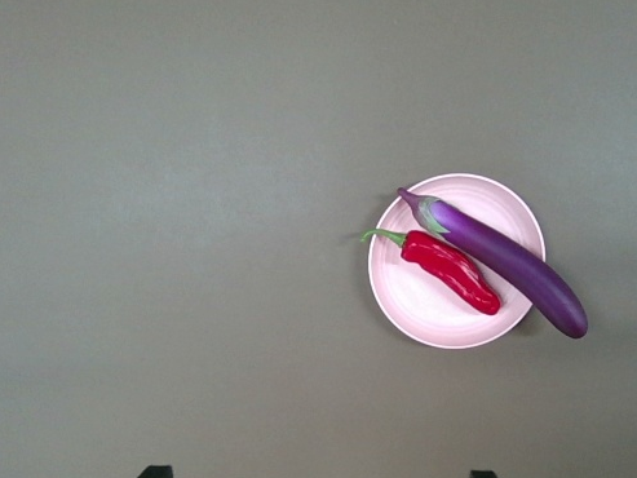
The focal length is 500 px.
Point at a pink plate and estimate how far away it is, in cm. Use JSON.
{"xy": [414, 299], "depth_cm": 59.4}
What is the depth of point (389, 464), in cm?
64.2
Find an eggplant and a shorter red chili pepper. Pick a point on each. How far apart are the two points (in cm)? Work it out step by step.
Eggplant: pixel (439, 217), depth ≈ 53.3 cm
Shorter red chili pepper: pixel (439, 259), depth ≈ 55.6 cm
Difference in the image plane ≈ 4.2 cm
Depth difference = 55.6 - 53.3 = 2.3 cm
Distance = √(difference in the image plane² + depth difference²) = √(4.2² + 2.3²) = 4.8 cm
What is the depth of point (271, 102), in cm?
57.2
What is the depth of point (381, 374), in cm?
62.2
